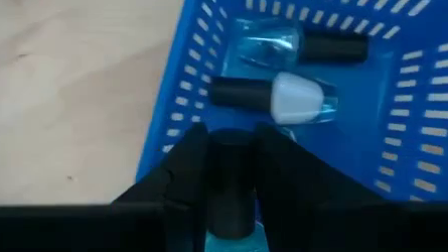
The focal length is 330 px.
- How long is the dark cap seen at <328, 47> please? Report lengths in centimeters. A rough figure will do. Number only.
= 3
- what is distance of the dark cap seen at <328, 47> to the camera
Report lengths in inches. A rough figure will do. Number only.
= 6
